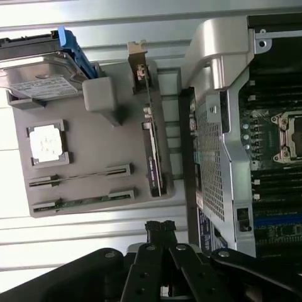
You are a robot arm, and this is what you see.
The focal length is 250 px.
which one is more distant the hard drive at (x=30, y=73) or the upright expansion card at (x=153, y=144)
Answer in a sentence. That would be the upright expansion card.
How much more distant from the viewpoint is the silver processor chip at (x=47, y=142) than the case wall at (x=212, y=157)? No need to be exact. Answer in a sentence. That's about 89 millimetres.
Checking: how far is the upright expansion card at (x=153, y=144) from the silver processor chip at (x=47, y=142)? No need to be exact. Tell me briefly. About 158 millimetres.
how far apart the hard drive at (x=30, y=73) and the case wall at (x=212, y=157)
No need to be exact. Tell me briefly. roughly 200 millimetres
